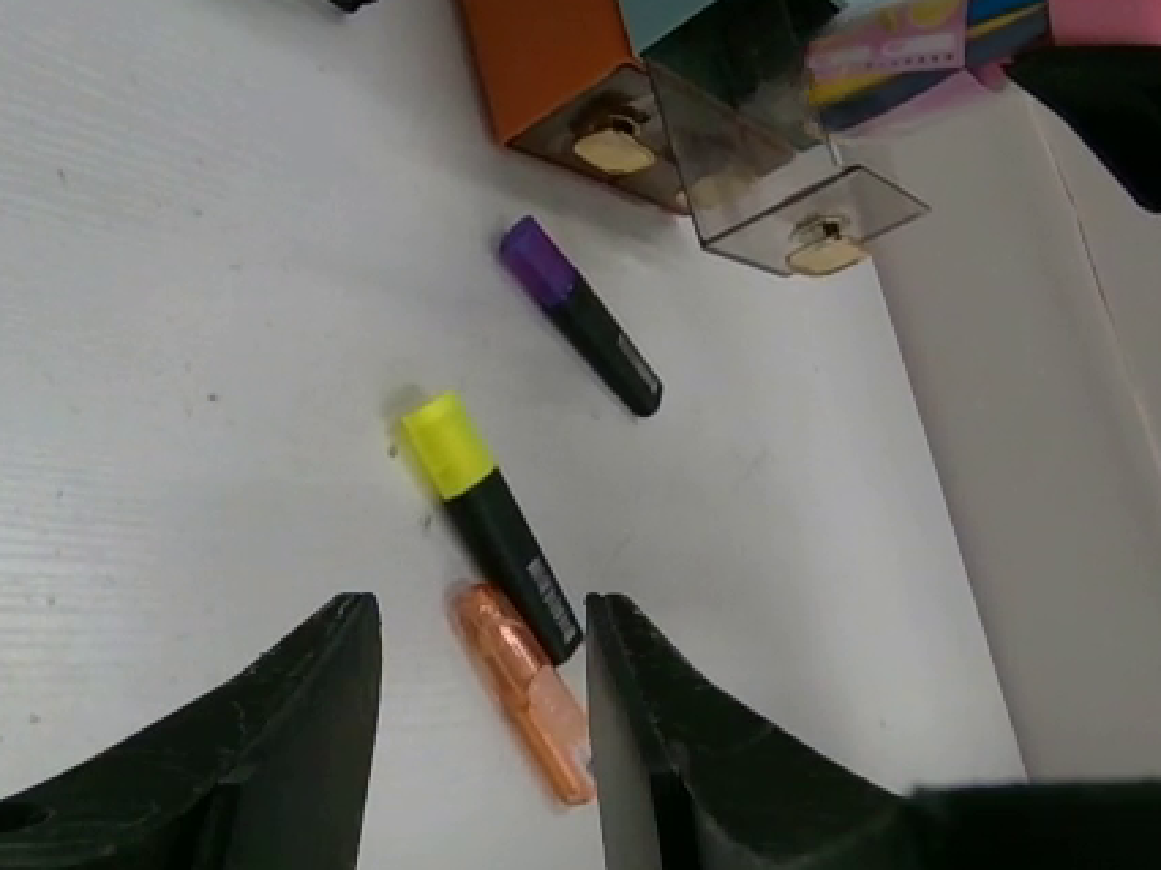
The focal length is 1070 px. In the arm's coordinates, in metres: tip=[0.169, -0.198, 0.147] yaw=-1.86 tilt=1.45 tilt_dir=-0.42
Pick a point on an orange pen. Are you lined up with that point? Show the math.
Orange pen: at (505, 653)
Spot straight below the gripper: (13, 788)
Error right in the picture ≈ 0.148 m
Error up in the picture ≈ 0.069 m
Picture right, in the arm's axes = (cos(yaw), sin(yaw)) = (cos(-1.86), sin(-1.86)) = (-0.285, -0.958)
Picture up, in the arm's axes = (-sin(yaw), cos(yaw)) = (0.958, -0.285)
Move = error right · picture right + error up · picture up = 0.148 · (-0.285, -0.958) + 0.069 · (0.958, -0.285) = (0.024, -0.161) m
Target = tip + move = (0.169, -0.198) + (0.024, -0.161) = (0.193, -0.359) m
Distance to move = √(0.024² + (-0.161)²) = 0.163 m
Lined up (within 0.02 m)? 0.163 ≥ 0.02, so no
